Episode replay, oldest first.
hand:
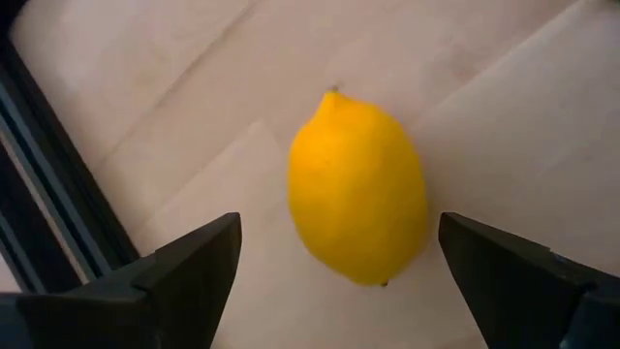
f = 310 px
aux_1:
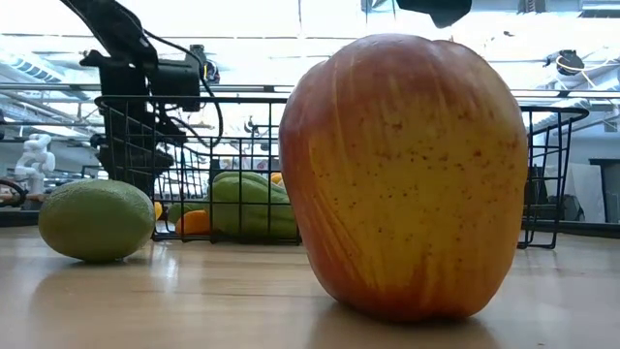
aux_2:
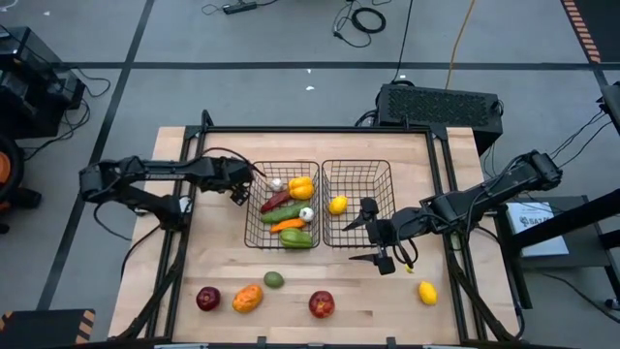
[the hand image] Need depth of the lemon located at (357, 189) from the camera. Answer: ~9.4 centimeters
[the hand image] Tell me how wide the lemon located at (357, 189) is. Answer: ~5.7 centimeters
